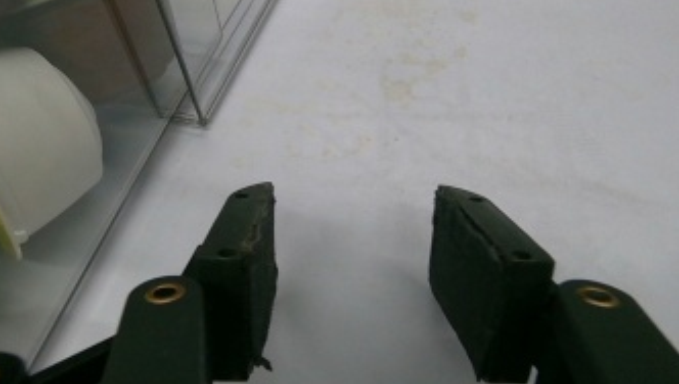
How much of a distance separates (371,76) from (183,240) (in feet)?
0.28

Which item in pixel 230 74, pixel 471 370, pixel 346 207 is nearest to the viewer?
pixel 471 370

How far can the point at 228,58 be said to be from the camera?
6.46 inches

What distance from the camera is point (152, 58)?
0.13 metres

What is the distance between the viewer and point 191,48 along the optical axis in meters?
0.16

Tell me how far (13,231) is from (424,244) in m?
0.10

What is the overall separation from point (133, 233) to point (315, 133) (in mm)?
63

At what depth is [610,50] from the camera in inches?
6.56

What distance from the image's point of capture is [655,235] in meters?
0.12

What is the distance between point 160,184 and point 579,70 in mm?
147

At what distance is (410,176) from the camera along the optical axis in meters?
0.13

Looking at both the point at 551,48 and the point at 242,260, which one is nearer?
the point at 242,260

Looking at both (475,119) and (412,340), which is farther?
(475,119)

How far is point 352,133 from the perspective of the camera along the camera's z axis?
14.4cm

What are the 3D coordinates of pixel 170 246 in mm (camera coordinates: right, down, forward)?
(-47, 15, 121)

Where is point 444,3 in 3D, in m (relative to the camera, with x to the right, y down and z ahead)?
(0.042, -0.076, 0.184)

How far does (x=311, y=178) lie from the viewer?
0.440 ft

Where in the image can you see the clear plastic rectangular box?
(183, 54)
